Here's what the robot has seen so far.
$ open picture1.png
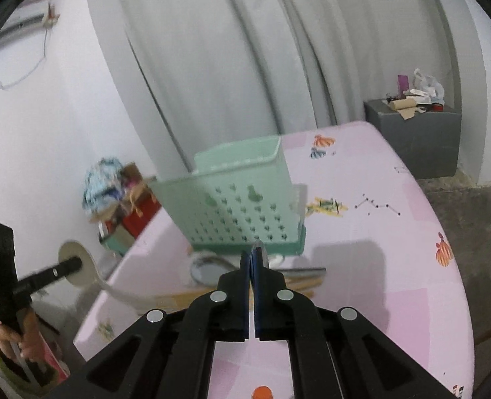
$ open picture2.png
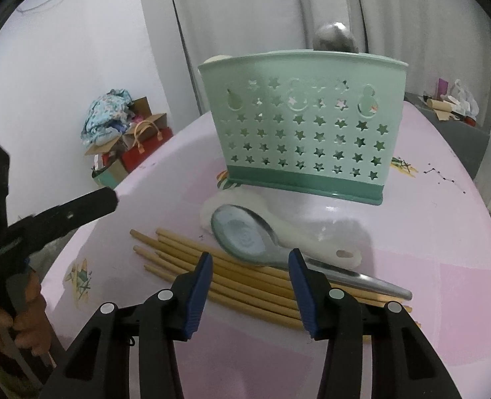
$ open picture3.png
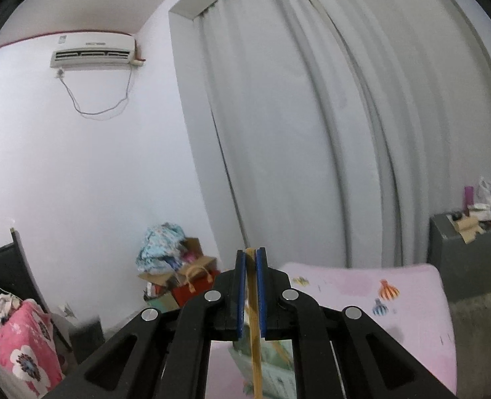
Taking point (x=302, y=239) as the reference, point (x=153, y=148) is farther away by 12.5 inches.
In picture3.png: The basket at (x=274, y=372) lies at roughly 7.9 inches from the camera.
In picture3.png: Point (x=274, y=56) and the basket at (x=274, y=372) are 54.2 inches apart.
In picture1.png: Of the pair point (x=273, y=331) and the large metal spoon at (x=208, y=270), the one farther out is the large metal spoon at (x=208, y=270).
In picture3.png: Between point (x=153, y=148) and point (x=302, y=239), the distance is 50.9 inches.
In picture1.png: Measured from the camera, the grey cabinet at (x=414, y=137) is 28.3 inches away.
